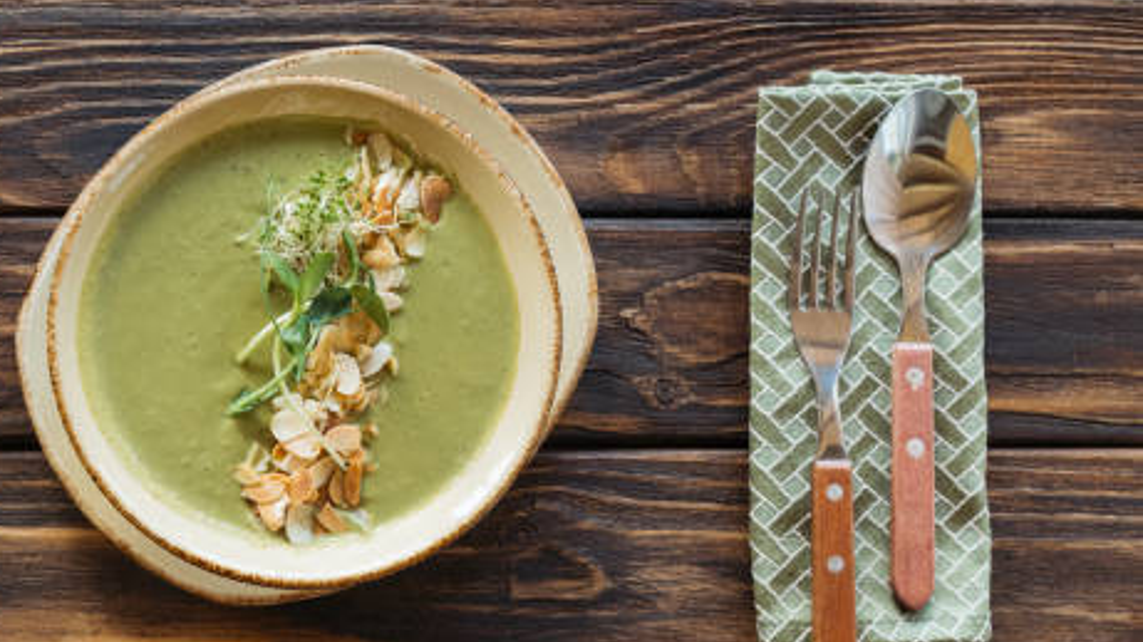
distance from the ceramic bowl seen at (x=459, y=484) to the folded cloth napkin seen at (x=784, y=390) ... 138mm
true length of the spoon seen at (x=918, y=234) ... 198mm
the white ceramic dish seen at (x=452, y=107) est. width ... 212mm
straight-line distance the fork seen at (x=829, y=459) to the spoon seen at (x=918, y=234) ... 93mm
the ceramic bowl seen at (x=459, y=484) - width ... 182mm
camera range to the spoon seen at (x=918, y=234) ... 778mm
